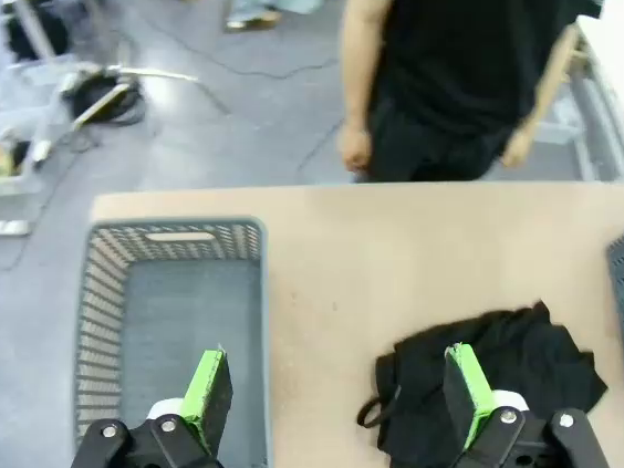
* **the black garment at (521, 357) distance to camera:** 47 cm
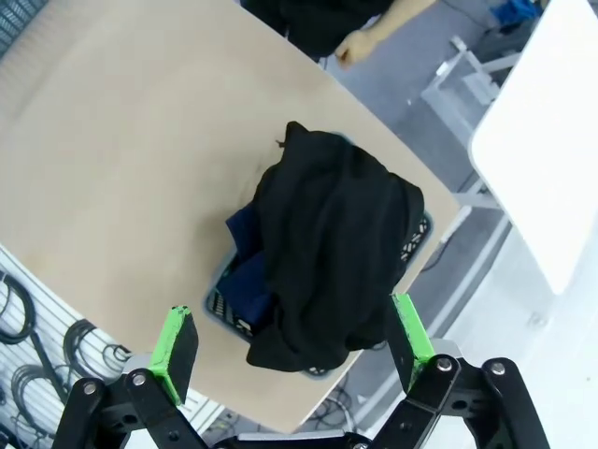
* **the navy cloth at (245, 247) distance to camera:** 40 cm
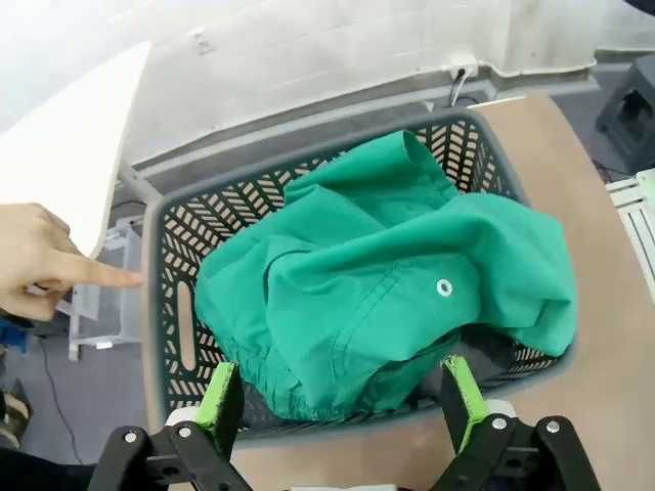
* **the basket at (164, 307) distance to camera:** 29 cm
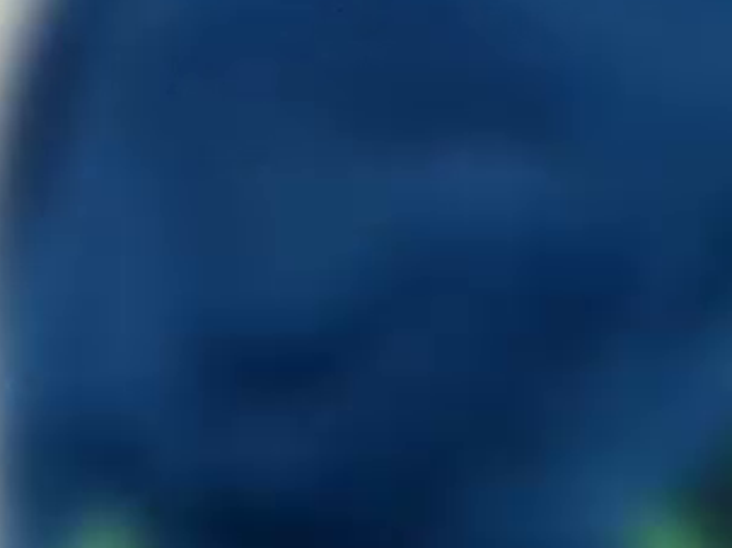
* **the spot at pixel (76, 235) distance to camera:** 21 cm
